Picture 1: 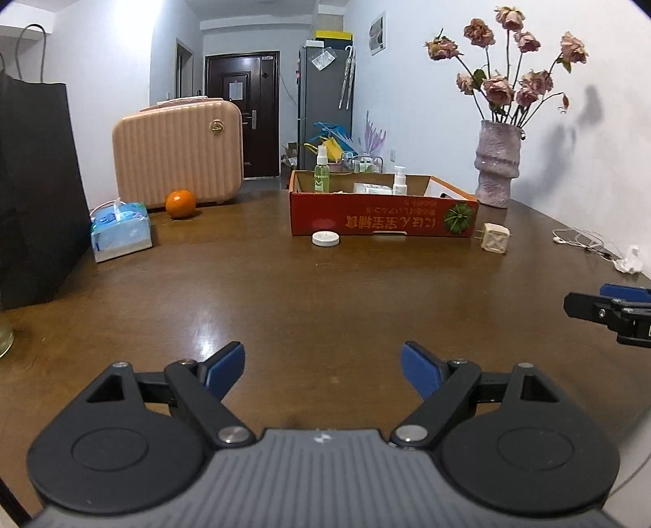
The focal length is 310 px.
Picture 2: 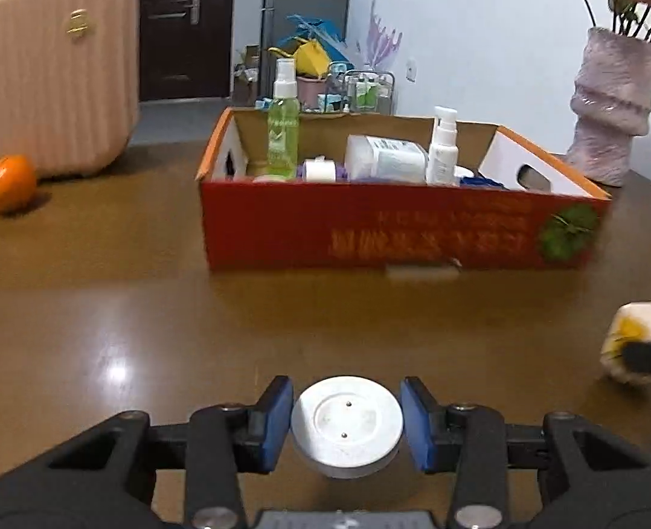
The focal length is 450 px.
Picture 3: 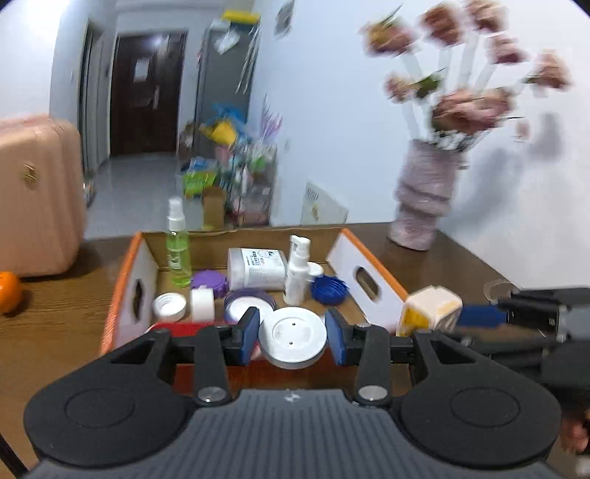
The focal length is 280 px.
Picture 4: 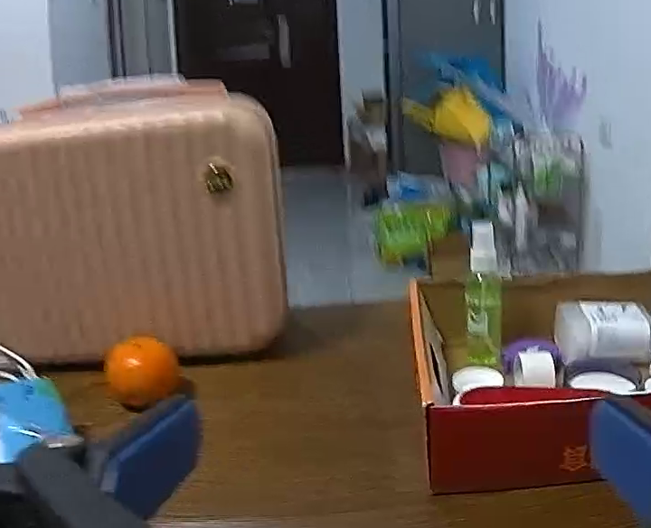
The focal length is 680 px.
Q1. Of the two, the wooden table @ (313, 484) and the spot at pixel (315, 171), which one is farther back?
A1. The spot at pixel (315, 171)

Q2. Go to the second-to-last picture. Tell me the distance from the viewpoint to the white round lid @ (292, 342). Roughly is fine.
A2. 13 cm

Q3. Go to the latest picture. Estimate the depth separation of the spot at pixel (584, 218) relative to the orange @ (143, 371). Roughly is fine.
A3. 162 cm

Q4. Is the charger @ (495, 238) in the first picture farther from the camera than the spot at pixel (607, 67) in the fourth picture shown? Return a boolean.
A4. False

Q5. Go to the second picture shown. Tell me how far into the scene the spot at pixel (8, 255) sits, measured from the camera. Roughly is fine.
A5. 32 cm

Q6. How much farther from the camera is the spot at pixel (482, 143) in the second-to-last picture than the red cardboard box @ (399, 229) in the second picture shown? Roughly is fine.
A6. 26 cm

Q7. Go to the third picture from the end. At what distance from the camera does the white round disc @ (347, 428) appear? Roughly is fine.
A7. 13 cm

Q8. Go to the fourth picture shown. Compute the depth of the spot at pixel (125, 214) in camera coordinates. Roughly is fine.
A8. 58 cm

